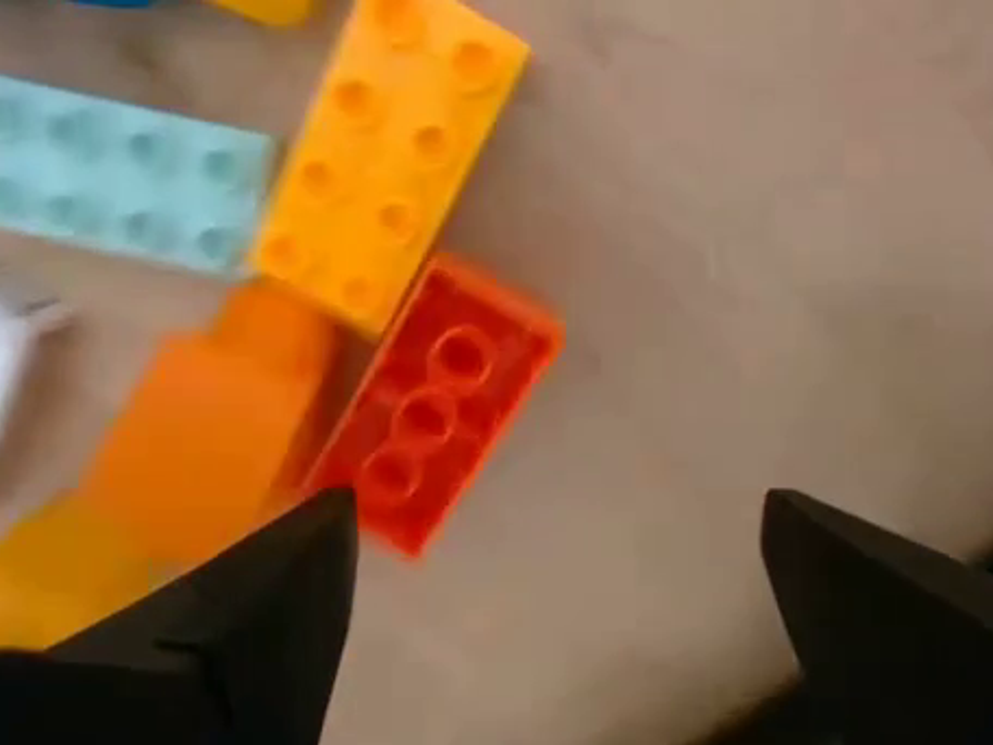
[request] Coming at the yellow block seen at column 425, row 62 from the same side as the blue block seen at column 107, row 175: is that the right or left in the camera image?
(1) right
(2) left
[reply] 2
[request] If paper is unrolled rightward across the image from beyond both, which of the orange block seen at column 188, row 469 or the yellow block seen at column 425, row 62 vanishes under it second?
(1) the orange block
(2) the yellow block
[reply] 2
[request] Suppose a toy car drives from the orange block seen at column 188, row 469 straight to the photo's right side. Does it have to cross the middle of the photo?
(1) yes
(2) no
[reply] 1
